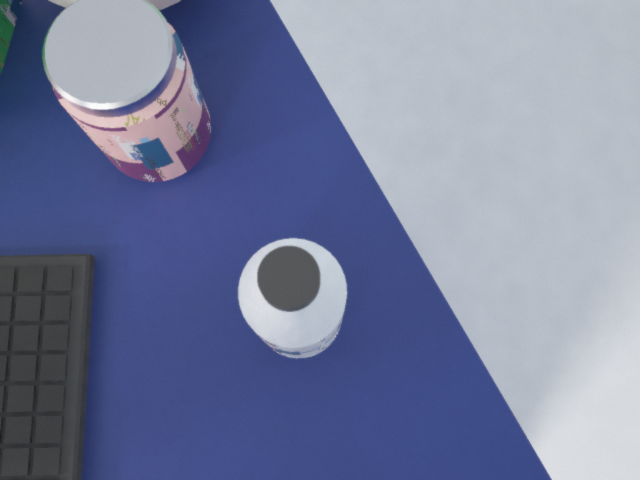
When you look at this picture and think about how far things are from the camera, which would you say is nearer, point [306, 295] or point [452, 266]?
A: point [452, 266]
B: point [306, 295]
B

distance camera the jar seen at [128, 86]
A: 363 mm
B: 782 mm
A

If I'm looking through this camera, how far away is the bottle seen at [293, 297]?
A: 80 mm
B: 316 mm
C: 159 mm
B

